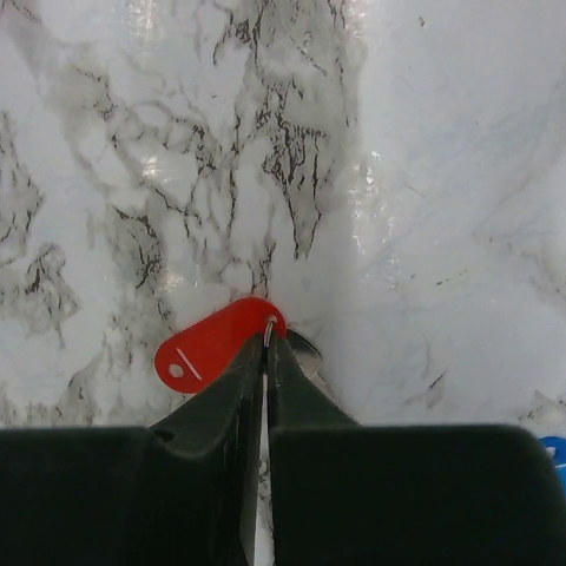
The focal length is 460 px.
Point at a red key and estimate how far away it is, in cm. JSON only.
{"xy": [199, 353], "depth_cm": 15.8}
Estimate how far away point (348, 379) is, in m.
0.161
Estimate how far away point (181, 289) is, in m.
0.153
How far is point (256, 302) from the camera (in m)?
0.153
